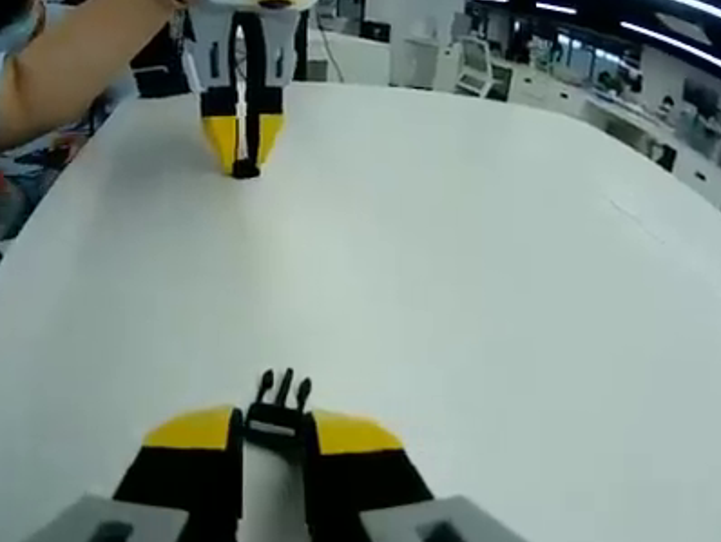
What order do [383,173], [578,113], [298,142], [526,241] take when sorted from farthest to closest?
[578,113] > [298,142] > [383,173] > [526,241]

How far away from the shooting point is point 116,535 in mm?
44

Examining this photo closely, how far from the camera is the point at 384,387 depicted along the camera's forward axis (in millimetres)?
149

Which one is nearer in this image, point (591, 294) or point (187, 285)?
point (187, 285)

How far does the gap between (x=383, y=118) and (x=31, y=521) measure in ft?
1.67

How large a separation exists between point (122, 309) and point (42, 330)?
0.136 ft

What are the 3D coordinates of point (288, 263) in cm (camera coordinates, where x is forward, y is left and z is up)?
(20.1, 3.8, 0.4)

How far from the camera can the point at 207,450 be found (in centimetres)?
7.8

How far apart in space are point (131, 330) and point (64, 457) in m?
0.07

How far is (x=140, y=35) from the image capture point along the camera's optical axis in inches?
9.14

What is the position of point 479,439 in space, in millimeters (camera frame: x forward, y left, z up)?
(135, -49, -64)

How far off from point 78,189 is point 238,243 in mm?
152

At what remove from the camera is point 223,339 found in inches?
6.02

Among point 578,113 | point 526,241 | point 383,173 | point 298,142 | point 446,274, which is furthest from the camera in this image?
point 578,113

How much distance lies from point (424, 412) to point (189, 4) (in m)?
0.27

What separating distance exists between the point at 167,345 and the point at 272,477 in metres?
0.07

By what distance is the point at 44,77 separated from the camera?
208mm

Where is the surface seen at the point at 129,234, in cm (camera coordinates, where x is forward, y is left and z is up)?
(19.7, 13.5, 2.1)

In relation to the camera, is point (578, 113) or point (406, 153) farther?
point (578, 113)

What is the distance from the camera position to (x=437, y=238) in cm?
24.8

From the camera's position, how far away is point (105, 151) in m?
0.29

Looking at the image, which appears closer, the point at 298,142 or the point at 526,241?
the point at 526,241

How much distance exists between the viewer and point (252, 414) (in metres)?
0.12
